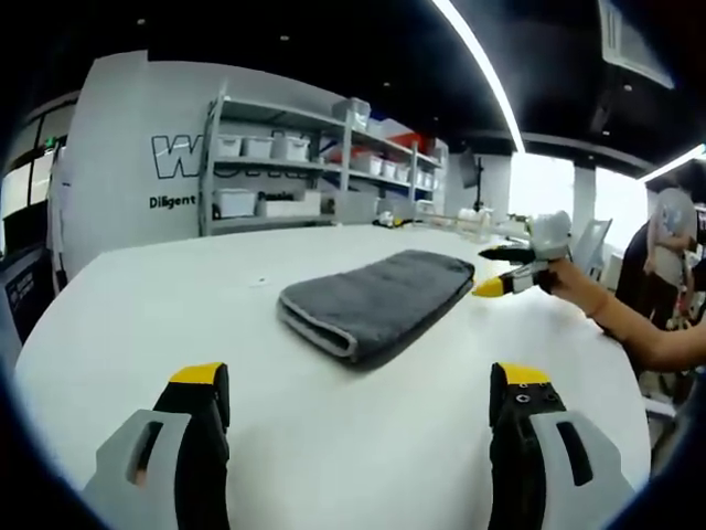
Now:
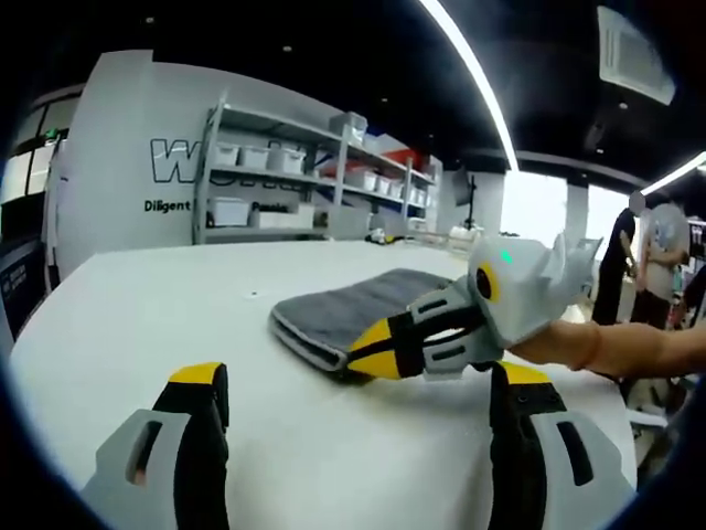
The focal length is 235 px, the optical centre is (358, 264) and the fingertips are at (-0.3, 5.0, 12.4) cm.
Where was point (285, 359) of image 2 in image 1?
[293, 344]
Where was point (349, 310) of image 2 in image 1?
[359, 292]
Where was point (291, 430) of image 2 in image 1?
[299, 417]
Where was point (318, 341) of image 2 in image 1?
[327, 324]
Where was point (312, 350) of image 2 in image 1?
[322, 334]
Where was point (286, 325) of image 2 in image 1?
[294, 309]
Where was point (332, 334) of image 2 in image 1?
[342, 316]
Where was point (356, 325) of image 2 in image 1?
[367, 306]
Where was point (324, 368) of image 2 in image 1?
[335, 353]
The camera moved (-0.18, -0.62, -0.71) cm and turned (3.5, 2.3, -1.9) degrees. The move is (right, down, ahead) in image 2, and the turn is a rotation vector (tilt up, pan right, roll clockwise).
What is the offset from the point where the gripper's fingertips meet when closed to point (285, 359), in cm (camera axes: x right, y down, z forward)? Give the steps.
In image 1: (293, 344)
Lens distortion: small
Without the rotation = (293, 344) rotated by (-3.5, -2.3, 1.9) degrees = (278, 359)
Shift in x = 278 − 285 = -7 px, too small to triangulate
Estimated depth ≈ 22.4 cm
Right of the camera ≈ -7.7 cm
Down from the camera ≈ 9.9 cm
From the fingertips = (right, down, depth) − fingertips = (-7.7, 9.9, 22.4) − (-0.3, 5.0, 12.4) = (-7.4, 4.9, 10.0) cm
Between the fingers? no
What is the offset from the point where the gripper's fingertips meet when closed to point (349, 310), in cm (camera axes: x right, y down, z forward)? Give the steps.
In image 1: (359, 292)
Lens distortion: small
Without the rotation = (359, 292) rotated by (-3.5, -2.3, 1.9) degrees = (348, 307)
Shift in y = 307 − 310 = -3 px, too small to triangulate
Estimated depth ≈ 29.6 cm
Right of the camera = (x − centre x) × depth ÷ focal length = (349 − 358) × 29.6 ÷ 235 = -1.1 cm
Down from the camera = (y − centre y) × depth ÷ focal length = (310 − 264) × 29.6 ÷ 235 = 5.8 cm
From the fingertips = (right, down, depth) − fingertips = (-1.1, 5.8, 29.6) − (-0.3, 5.0, 12.4) = (-0.8, 0.8, 17.2) cm
Between the fingers? no
